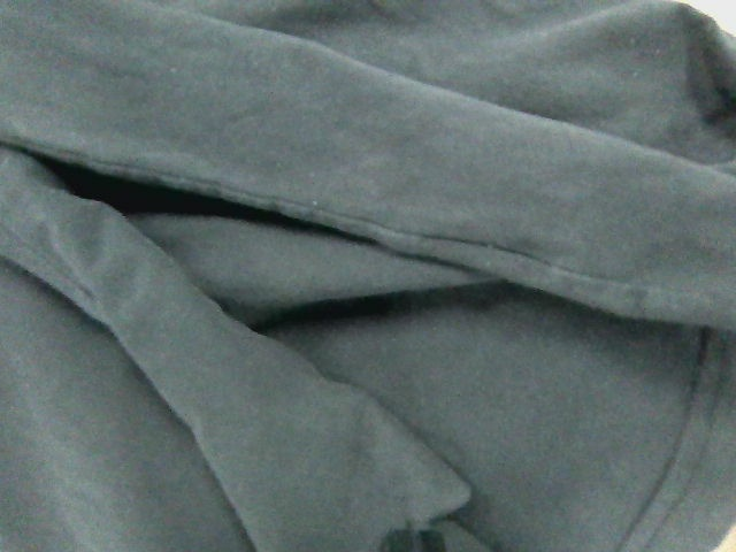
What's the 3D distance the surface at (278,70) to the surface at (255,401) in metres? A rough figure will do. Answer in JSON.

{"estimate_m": 0.09}

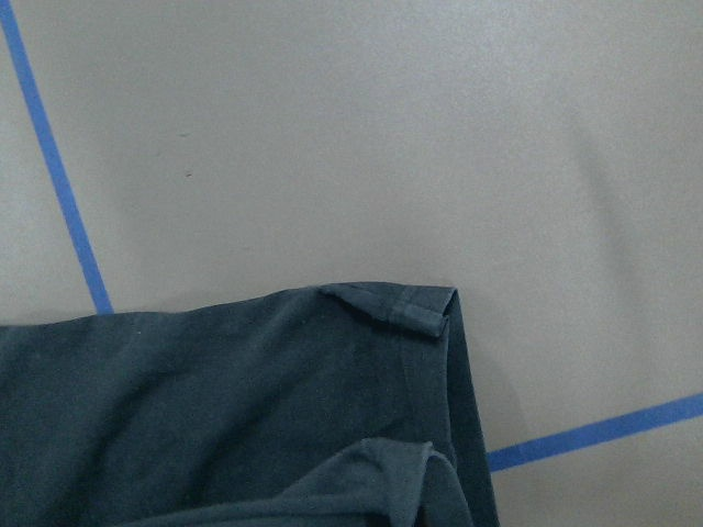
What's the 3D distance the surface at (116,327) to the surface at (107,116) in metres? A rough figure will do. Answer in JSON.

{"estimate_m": 0.11}

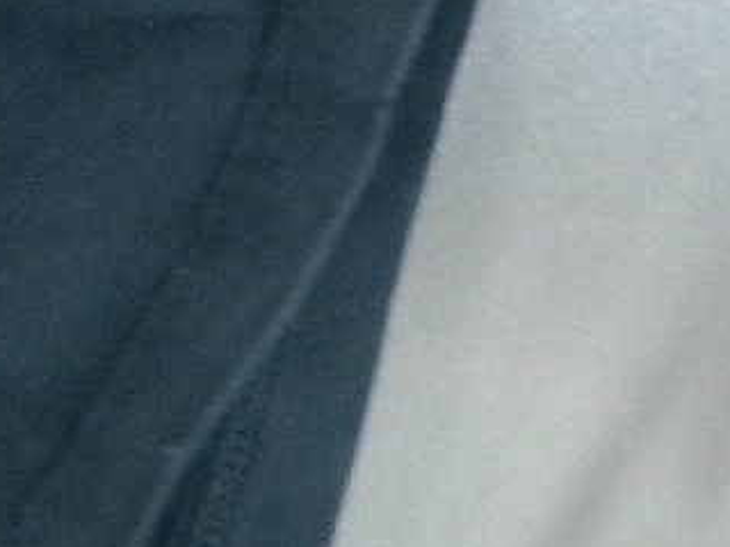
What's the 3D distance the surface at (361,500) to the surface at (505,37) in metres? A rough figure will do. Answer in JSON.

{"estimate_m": 0.08}

